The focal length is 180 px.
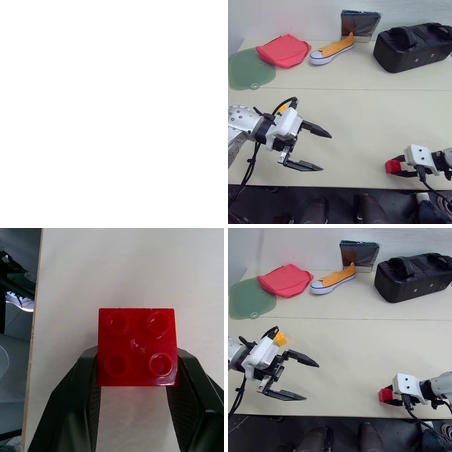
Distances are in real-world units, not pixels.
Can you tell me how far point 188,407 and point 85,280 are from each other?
100 mm

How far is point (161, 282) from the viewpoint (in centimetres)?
12.2

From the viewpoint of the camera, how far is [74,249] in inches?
5.28

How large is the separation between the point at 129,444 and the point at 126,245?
0.422ft

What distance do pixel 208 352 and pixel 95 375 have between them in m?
0.070

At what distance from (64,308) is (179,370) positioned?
3.16 inches

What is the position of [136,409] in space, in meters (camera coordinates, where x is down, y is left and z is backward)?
(0.036, -0.012, -0.094)

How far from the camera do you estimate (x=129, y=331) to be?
76 millimetres

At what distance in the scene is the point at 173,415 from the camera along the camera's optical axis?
0.082 m

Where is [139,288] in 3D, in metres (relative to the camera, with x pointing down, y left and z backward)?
(-0.034, -0.018, -0.122)

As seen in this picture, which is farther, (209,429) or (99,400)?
(99,400)

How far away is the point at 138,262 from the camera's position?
5.04 inches

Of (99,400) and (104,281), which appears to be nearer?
(99,400)

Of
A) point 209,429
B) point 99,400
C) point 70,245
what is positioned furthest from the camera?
point 70,245

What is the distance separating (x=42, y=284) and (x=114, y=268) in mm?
50

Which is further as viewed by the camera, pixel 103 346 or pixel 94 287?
pixel 94 287

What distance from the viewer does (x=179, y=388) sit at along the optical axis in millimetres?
74

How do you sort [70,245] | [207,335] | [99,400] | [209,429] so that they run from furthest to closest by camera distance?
[70,245]
[207,335]
[99,400]
[209,429]

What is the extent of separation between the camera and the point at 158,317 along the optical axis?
0.250 feet

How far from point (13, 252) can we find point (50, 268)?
23.4 centimetres

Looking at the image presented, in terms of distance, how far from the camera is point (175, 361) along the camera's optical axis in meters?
0.074

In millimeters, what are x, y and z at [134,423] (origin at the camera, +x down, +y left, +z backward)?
(42, -12, -92)

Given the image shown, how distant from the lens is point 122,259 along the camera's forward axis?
0.425 feet
